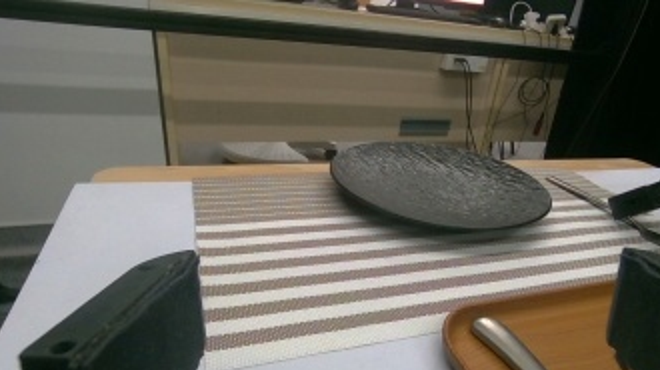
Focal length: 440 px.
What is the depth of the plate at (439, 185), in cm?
39.9
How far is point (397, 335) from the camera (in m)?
0.244
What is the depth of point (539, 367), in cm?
22.2
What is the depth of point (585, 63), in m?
1.382
